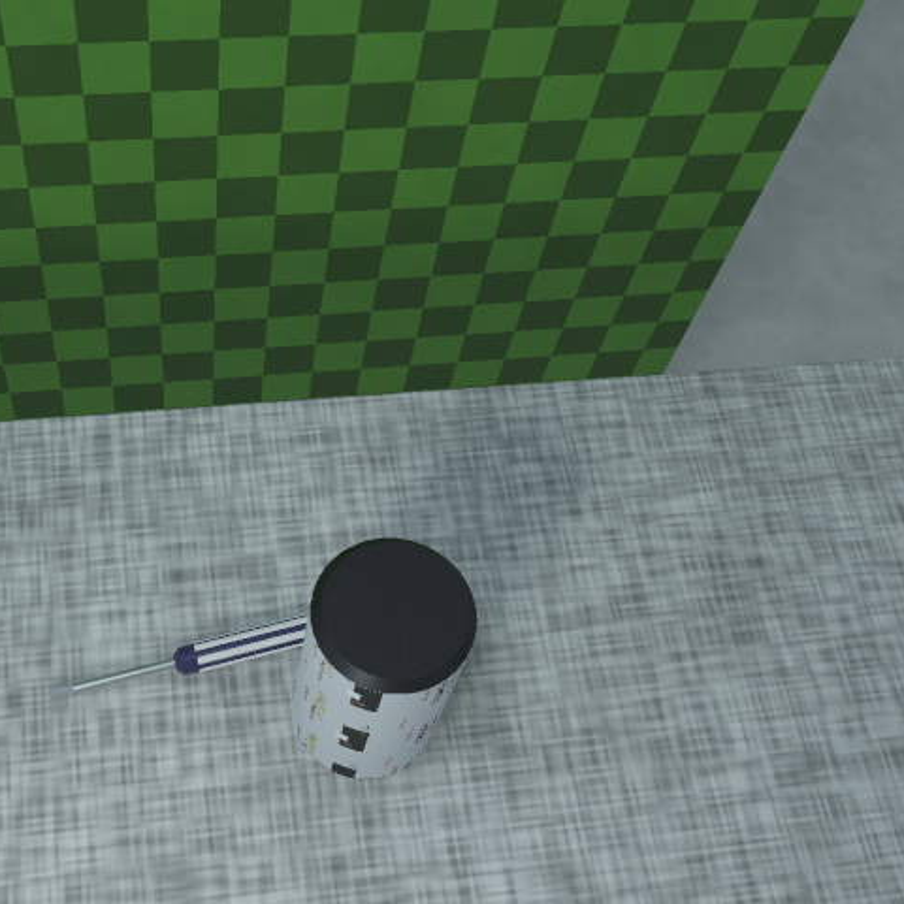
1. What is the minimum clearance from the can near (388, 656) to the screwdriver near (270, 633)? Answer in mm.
5 mm.
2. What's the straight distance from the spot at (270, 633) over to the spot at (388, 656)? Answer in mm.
127 mm.
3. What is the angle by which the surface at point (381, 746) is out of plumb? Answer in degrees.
0 degrees.
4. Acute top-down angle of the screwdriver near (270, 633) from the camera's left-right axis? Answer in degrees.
20 degrees.
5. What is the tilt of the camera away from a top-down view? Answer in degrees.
31 degrees.
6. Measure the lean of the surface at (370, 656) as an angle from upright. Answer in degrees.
90 degrees.
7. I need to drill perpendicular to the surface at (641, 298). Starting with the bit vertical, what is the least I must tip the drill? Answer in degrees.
90 degrees.
